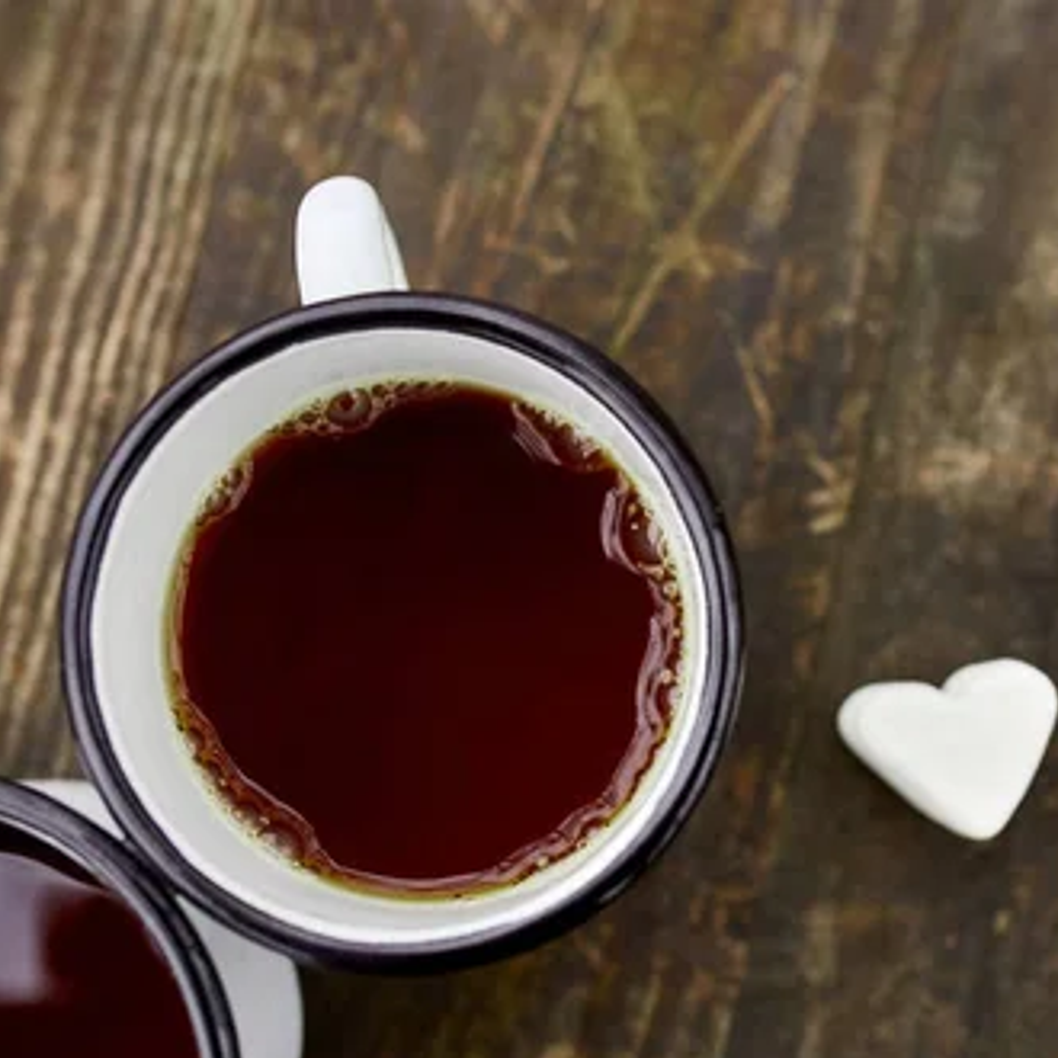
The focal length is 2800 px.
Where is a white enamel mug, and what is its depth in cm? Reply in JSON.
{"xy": [190, 469], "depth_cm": 36.4}
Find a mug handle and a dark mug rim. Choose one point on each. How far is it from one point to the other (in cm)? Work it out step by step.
Mug handle: pixel (344, 242), depth: about 36.6 cm
Dark mug rim: pixel (543, 354), depth: about 35.5 cm
Offset across the image: about 3.1 cm
Depth offset = 36.6 - 35.5 = 1.1 cm
Total distance = sqrt(offset across the image^2 + depth offset^2) = sqrt(3.1^2 + 1.1^2) = 3.3 cm
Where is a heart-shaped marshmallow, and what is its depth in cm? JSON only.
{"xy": [957, 742], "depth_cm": 41.1}
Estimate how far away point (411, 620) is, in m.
0.38
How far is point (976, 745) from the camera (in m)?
0.41
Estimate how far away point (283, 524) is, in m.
0.38
